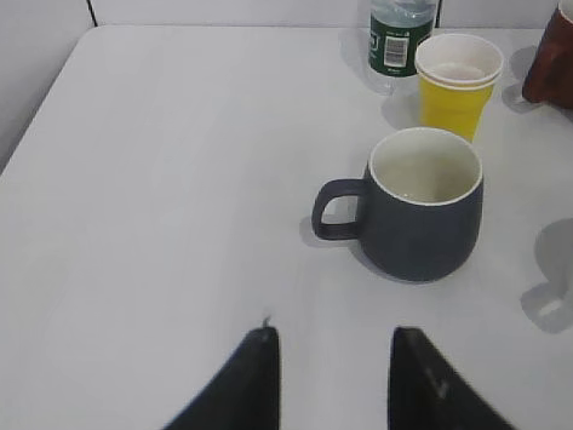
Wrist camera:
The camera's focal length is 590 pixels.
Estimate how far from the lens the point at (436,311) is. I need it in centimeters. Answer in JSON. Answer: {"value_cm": 40.4}
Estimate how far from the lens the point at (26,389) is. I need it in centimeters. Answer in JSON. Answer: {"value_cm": 38.1}
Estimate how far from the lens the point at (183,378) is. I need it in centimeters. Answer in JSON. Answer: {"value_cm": 38.0}
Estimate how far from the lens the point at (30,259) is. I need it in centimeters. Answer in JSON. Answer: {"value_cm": 45.3}
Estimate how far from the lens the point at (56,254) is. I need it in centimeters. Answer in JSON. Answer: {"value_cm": 45.6}
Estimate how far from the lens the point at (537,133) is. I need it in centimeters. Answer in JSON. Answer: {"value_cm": 53.0}
